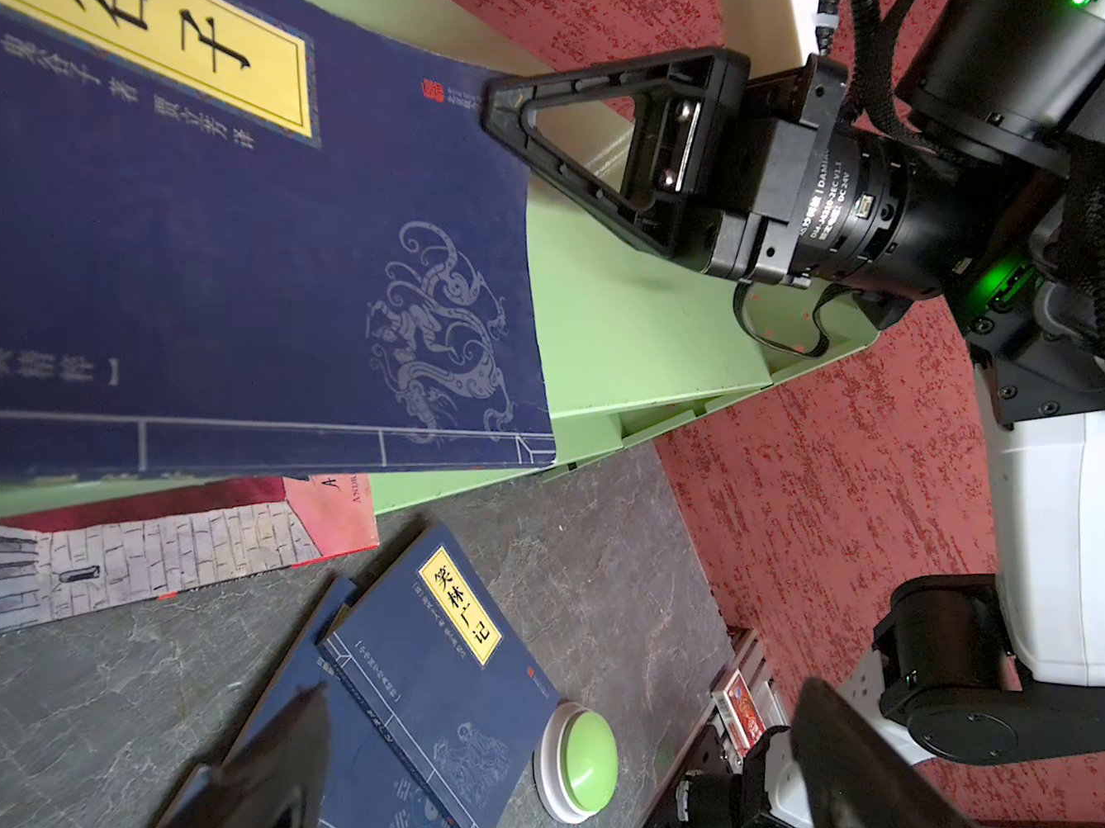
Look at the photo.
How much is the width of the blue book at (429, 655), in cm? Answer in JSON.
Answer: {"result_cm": 18.4}
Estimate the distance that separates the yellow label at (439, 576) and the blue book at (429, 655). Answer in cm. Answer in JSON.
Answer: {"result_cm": 5.6}
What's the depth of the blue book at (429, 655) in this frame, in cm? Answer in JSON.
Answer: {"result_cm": 41.9}
